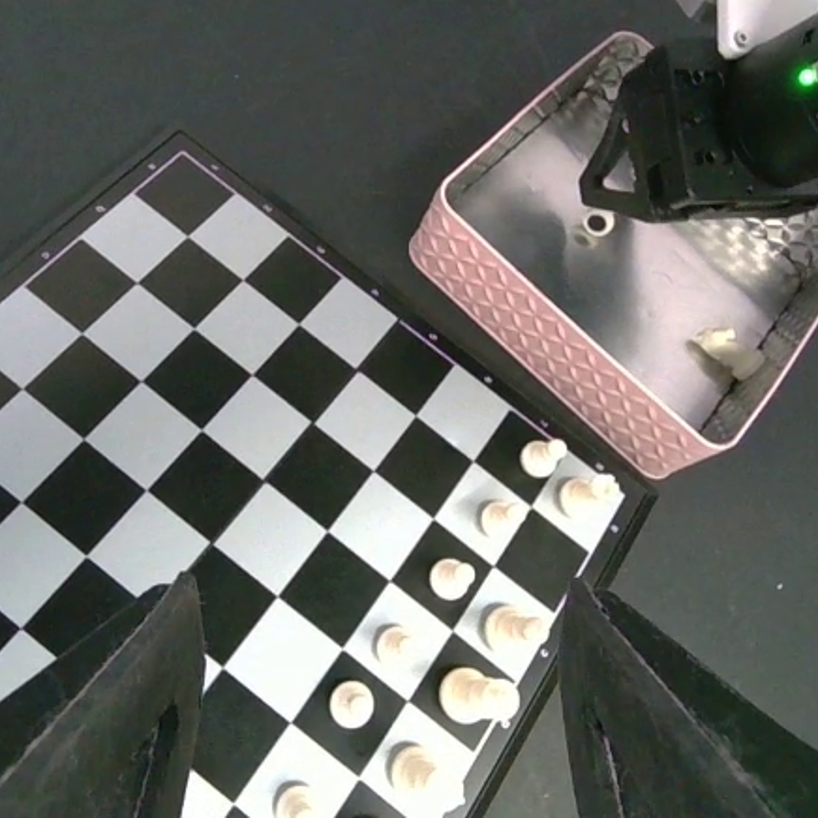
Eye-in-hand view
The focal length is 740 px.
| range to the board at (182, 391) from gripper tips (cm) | 22.0 |
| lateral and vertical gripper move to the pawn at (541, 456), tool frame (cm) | right 6.5; down 9.7 |
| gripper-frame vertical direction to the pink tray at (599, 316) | down |
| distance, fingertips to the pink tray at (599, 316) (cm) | 30.5 |
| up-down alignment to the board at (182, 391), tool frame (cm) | down 6.5 |
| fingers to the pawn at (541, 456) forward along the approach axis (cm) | 19.7 |
